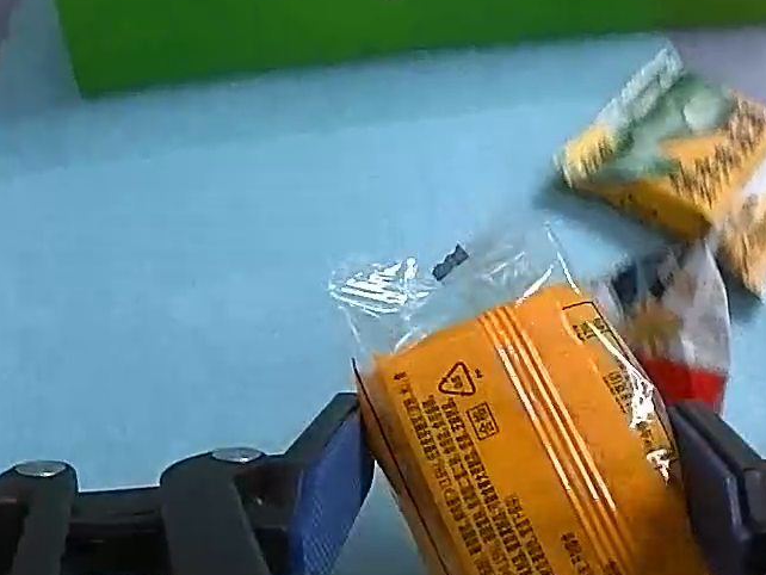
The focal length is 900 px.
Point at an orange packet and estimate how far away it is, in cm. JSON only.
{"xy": [523, 440], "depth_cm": 13.2}
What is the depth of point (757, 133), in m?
0.270
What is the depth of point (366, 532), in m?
0.188
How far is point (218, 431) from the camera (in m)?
0.201
